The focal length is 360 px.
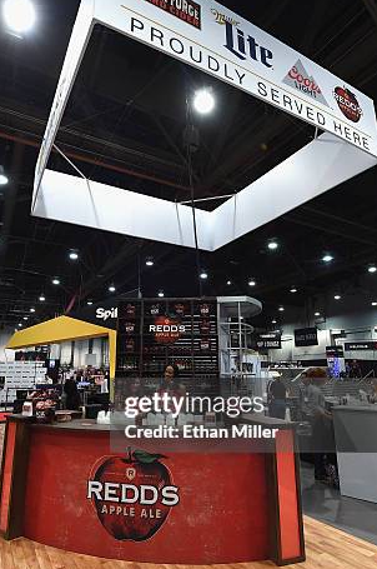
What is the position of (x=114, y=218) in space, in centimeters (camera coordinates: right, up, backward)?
(-83, 74, -403)

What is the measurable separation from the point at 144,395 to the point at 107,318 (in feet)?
6.40

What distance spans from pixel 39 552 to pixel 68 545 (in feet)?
0.75

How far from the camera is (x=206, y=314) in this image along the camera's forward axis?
4900 mm

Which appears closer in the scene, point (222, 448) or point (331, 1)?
point (222, 448)

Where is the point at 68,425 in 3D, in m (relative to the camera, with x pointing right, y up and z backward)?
(-1.04, -1.21, -3.06)

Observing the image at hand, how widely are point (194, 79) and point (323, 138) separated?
5.69ft

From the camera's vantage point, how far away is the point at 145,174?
552cm

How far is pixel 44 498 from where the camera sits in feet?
9.91

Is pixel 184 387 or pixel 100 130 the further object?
pixel 100 130

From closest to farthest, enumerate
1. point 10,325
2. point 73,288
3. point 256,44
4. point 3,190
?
1. point 256,44
2. point 3,190
3. point 73,288
4. point 10,325

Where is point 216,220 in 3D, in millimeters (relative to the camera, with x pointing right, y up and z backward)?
(350, 811, -4686)

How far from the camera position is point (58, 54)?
380 centimetres

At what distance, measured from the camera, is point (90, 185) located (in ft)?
13.0

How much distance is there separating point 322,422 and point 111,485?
11.3ft

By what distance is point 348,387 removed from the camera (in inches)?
328

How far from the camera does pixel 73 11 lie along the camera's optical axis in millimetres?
3431

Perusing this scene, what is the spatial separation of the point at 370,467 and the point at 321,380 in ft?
9.13

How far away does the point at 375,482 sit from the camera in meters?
4.32

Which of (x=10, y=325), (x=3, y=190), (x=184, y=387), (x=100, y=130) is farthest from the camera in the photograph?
(x=10, y=325)

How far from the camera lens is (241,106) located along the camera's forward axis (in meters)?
4.77

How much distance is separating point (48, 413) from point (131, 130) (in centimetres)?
413
